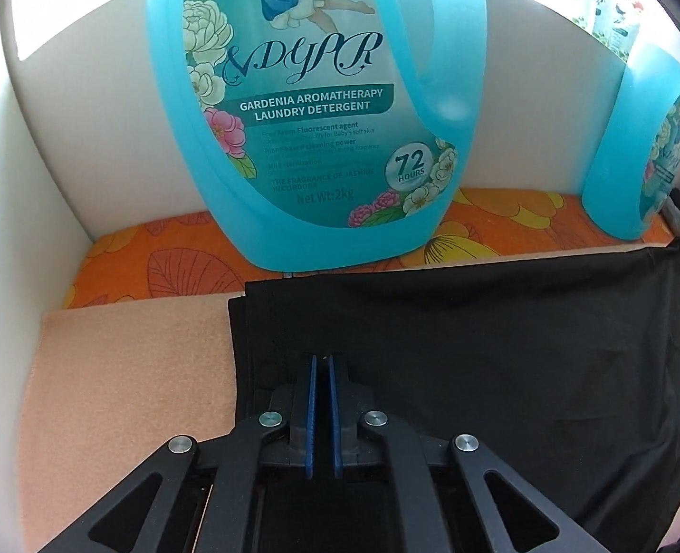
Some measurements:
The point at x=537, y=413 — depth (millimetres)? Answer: 104
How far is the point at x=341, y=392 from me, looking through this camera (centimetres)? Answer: 8.8
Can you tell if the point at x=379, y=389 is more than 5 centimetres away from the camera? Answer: yes
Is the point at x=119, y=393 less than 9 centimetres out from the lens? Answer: no
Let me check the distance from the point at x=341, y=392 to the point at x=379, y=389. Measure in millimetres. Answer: 34
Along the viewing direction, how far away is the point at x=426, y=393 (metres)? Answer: 0.115
